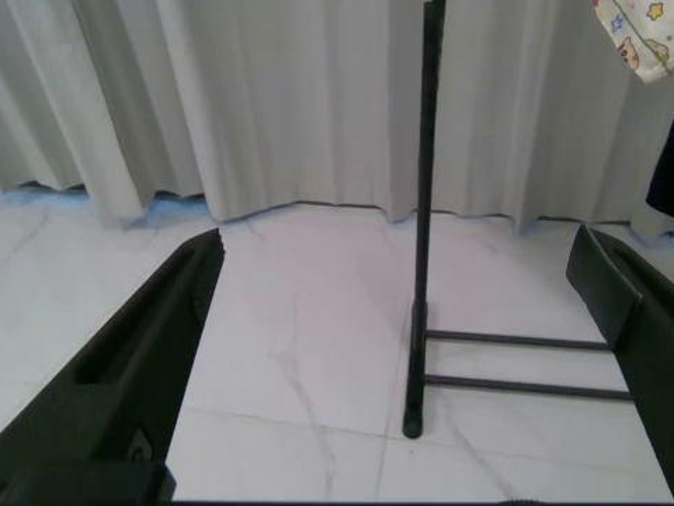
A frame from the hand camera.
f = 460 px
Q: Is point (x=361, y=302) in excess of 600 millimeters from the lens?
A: yes
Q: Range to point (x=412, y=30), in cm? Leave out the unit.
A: 121.6
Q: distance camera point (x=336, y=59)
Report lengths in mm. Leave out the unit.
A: 1335
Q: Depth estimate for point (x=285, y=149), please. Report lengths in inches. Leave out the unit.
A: 59.9
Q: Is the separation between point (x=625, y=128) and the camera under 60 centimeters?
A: no
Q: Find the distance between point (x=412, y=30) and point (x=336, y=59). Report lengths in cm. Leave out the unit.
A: 23.8
